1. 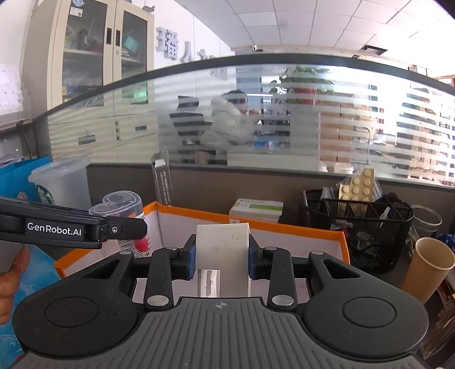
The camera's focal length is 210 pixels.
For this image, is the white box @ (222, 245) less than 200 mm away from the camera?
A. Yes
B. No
A.

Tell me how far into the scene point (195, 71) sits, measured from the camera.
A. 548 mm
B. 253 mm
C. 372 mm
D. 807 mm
C.

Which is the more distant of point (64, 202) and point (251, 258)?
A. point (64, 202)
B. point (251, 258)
A.

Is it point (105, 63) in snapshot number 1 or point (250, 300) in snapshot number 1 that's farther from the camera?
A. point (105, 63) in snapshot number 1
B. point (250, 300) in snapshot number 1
A.

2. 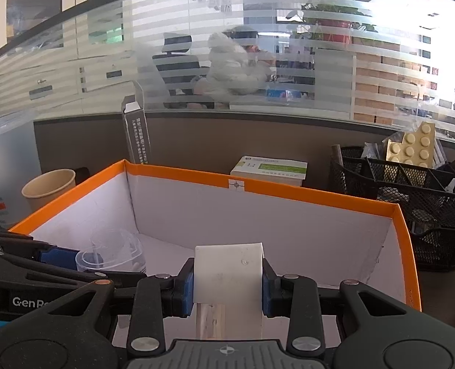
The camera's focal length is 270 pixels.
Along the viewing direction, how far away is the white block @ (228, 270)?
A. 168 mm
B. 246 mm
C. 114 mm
C.

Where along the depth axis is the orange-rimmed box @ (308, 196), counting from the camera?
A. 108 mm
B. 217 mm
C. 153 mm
B.

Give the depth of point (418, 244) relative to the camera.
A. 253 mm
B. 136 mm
A.

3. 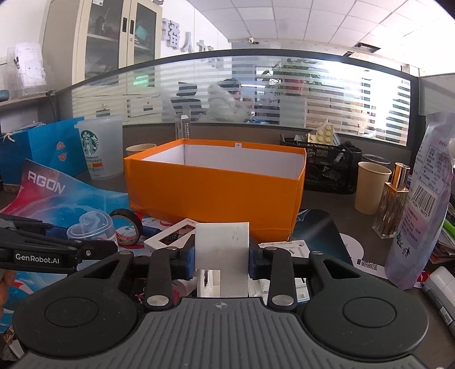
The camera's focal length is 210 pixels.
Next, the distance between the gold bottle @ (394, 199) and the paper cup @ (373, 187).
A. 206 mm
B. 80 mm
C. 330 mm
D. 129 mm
B.

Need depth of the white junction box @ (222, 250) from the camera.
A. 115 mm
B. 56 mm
A.

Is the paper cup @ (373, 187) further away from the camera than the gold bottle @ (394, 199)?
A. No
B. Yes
B.

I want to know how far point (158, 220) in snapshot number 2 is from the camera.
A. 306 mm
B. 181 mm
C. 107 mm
A.

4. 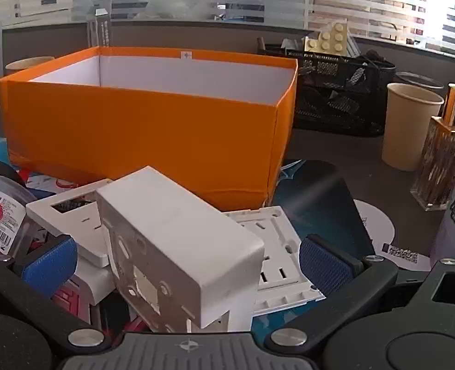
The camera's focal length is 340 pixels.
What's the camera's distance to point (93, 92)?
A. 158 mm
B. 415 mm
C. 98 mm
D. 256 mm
D.

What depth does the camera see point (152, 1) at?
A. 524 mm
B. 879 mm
A.

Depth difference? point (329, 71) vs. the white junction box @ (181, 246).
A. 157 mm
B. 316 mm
B.

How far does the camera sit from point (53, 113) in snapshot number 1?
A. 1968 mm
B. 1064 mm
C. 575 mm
C.

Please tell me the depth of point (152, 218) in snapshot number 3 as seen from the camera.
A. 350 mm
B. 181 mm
A.

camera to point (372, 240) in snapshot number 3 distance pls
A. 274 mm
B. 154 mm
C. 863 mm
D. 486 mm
A.

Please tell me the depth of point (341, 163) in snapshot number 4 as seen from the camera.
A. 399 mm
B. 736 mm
A.

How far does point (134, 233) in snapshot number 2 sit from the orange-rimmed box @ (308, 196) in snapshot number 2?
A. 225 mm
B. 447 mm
A.

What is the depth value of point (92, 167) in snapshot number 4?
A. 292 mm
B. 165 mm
A.

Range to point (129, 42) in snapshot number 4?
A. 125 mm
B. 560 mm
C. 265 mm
B.

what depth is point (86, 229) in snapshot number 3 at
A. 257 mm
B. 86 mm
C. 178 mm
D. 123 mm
C.

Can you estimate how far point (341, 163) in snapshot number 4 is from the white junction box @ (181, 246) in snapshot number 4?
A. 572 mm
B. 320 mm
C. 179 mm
B.

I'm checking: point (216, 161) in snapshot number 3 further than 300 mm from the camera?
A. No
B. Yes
B.

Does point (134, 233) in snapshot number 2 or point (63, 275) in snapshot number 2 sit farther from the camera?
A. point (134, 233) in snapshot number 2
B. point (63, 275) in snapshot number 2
A.

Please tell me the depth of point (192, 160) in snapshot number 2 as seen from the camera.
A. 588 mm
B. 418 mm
B.

